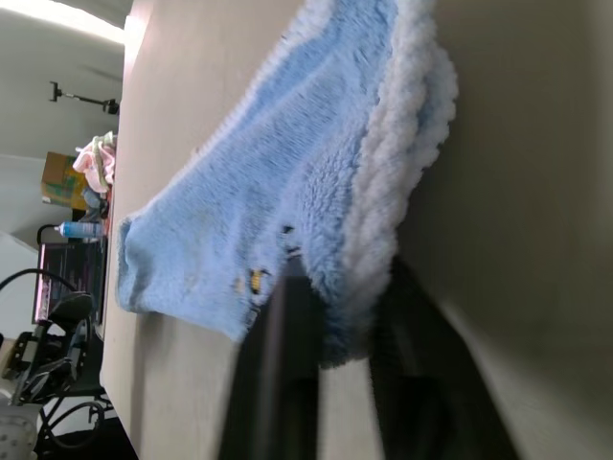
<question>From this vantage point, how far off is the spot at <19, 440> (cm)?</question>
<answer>36.8 cm.</answer>
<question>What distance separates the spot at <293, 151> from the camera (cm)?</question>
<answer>13.3 cm.</answer>
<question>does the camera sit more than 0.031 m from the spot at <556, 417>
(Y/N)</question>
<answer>Y.</answer>
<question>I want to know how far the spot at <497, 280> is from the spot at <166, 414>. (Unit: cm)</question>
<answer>31.1 cm.</answer>
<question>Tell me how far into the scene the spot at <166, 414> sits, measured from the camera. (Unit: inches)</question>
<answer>12.2 in.</answer>
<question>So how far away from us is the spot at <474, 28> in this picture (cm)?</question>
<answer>8.8 cm.</answer>
